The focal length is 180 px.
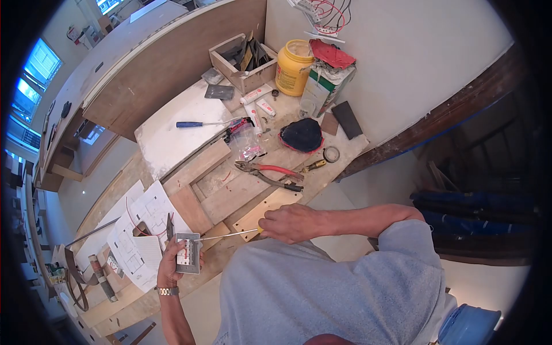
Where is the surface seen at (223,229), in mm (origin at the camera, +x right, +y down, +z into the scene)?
(-187, 204, 574)

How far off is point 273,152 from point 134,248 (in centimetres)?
66.9

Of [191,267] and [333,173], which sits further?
[333,173]

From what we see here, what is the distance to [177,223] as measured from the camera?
513mm

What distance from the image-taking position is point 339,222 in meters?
0.350

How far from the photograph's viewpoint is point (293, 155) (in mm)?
617

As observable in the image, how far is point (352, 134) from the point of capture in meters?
0.673

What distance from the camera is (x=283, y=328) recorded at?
0.560 feet

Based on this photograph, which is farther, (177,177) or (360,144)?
(360,144)

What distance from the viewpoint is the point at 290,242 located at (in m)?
0.370

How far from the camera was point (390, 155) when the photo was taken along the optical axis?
670 mm

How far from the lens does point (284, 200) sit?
607 mm

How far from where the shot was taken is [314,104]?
63.0 centimetres

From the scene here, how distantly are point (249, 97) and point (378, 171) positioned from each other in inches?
66.98

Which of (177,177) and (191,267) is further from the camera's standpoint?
(177,177)

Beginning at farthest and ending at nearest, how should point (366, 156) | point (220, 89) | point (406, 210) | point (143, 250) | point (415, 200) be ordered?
point (415, 200) > point (366, 156) > point (220, 89) > point (143, 250) > point (406, 210)

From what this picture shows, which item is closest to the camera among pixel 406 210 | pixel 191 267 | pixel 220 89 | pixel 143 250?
pixel 406 210

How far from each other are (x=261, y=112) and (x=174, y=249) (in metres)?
0.584

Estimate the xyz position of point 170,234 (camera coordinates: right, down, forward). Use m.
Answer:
(-0.360, 0.215, 0.489)

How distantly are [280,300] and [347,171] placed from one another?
0.991m

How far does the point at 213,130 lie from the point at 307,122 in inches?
14.09

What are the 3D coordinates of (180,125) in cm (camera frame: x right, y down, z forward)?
(-37.6, -17.9, 59.8)

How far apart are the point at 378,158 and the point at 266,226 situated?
66.2cm
